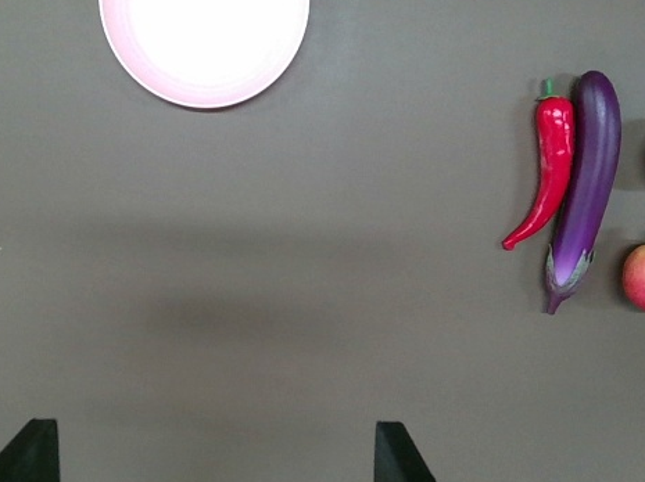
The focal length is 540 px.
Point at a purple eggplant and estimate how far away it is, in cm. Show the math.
Position in the image: (598, 115)
Opposite edges: (568, 297), (604, 75)
Span in pixels = sqrt((604 - 568)**2 + (297 - 75)**2) = 225 px
Actual span ~ 22.3 cm
Depth = focal length * actual span / span in pixels = 540 * 22.3 / 225 = 53.5 cm
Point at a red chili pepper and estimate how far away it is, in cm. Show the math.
Position in the image: (555, 115)
Opposite edges: (529, 236), (564, 98)
Span in pixels = sqrt((564 - 529)**2 + (236 - 98)**2) = 142 px
Actual span ~ 14.1 cm
Depth = focal length * actual span / span in pixels = 540 * 14.1 / 142 = 53.6 cm
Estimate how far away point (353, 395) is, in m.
0.606
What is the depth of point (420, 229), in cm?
56.9
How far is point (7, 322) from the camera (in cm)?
59.2
